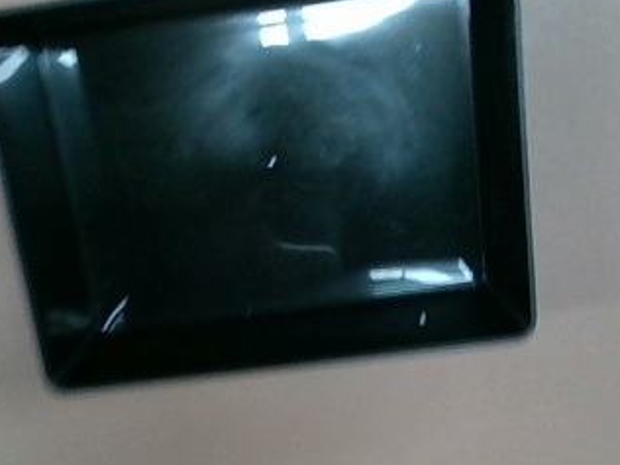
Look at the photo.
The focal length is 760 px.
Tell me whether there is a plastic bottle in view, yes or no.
No
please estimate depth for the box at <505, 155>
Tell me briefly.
Measured from the camera, the box at <505, 155> is 49.7 cm away.
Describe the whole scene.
A shiny black rectangular tray with raised sides rests on a plain, pale pinkish-grey surface. It looks empty apart from a few small light marks, and bright reflections show on its glossy interior. The image is slightly blurry, and the tray is cut off at the top and left.
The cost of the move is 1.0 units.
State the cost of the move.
1.0 units
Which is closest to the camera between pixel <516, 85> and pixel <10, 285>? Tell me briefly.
Pixel <516, 85> and pixel <10, 285> differ in depth, and the closer of them is pixel <516, 85>.
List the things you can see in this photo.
A black tray on a plain, pale surface
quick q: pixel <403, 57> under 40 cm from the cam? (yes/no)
no
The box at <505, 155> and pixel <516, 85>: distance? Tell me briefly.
The distance separating the box at <505, 155> and pixel <516, 85> is roughly 5.4 cm.
